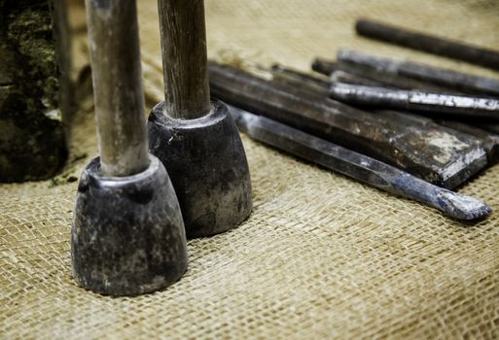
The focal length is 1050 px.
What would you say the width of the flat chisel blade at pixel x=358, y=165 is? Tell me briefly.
About 1.6 centimeters.
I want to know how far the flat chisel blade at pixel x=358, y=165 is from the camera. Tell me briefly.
Roughly 69.7 centimeters.
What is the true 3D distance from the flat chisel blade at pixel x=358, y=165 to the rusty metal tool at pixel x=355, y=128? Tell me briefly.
About 3.5 centimeters apart.
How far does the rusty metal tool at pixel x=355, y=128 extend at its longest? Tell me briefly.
Around 19.4 centimeters, longest side.
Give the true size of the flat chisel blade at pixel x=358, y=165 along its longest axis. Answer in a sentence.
It measures roughly 18.6 centimeters.
